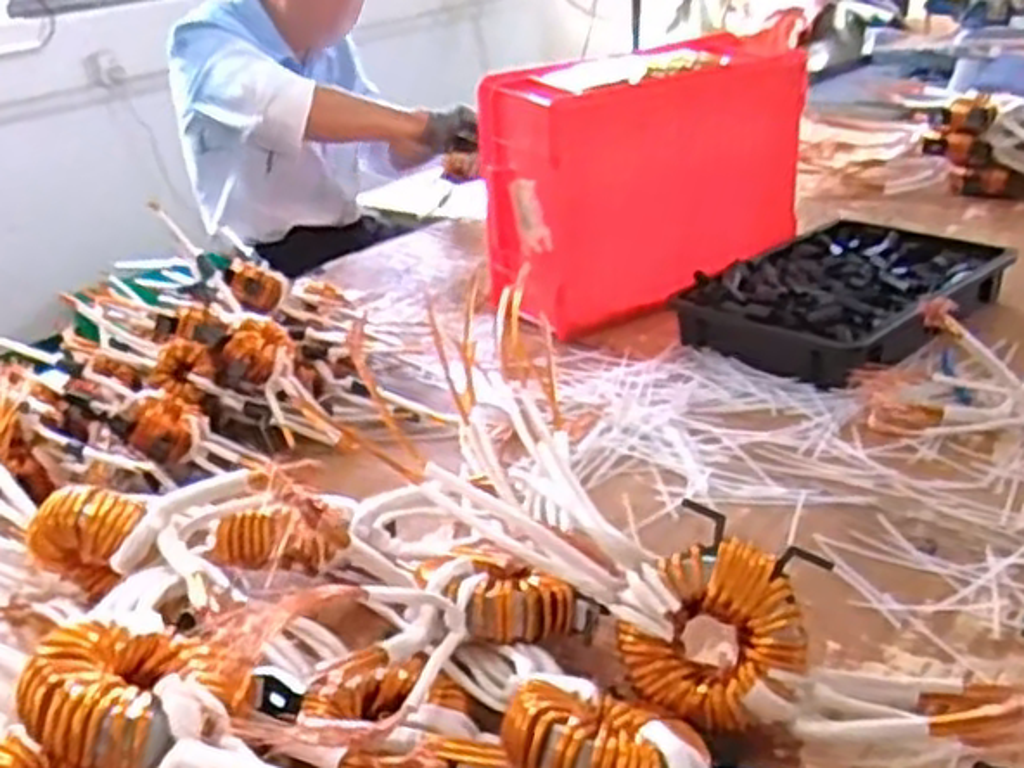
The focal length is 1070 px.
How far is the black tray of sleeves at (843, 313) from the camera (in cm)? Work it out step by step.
Opposite edges: (719, 353), (1005, 248)
Physical size ≈ 35.4 cm
Apparent size = √((1005 - 719)² + (353 - 248)²) = 305 px
Depth = focal length × physical size / apparent size = 1070 × 35.4 / 305 = 124.2 cm
